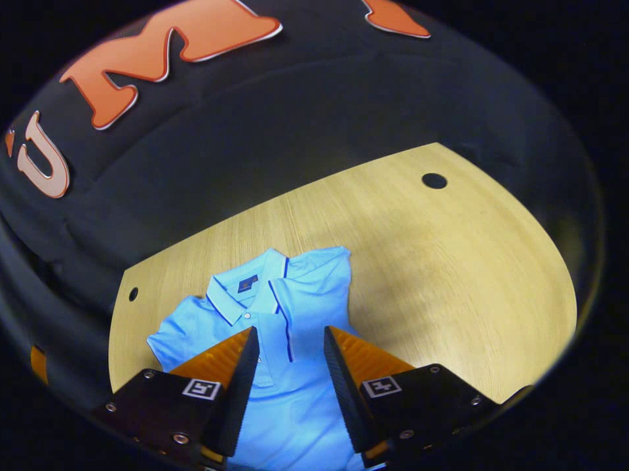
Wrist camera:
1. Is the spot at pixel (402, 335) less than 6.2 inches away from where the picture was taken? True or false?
false
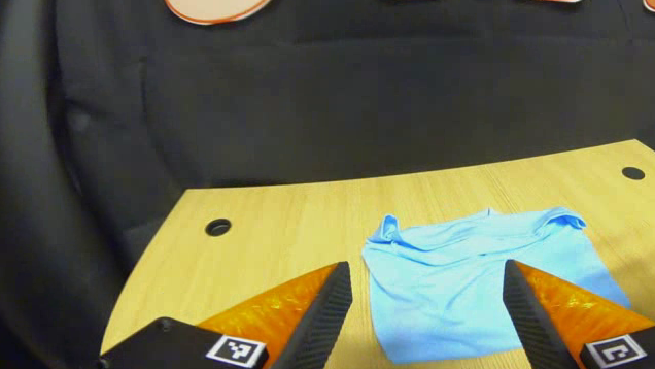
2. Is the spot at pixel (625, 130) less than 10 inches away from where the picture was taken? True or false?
false
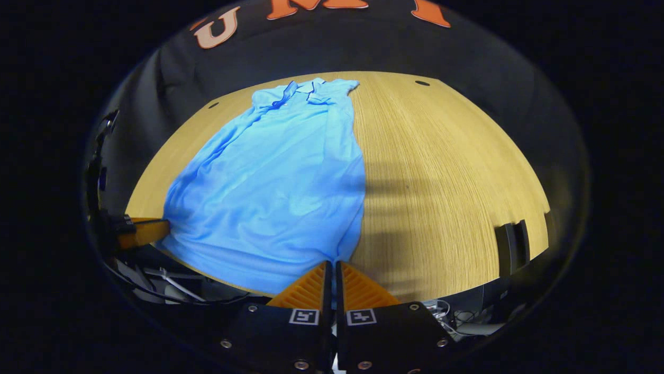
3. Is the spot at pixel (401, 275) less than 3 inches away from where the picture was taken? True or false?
false
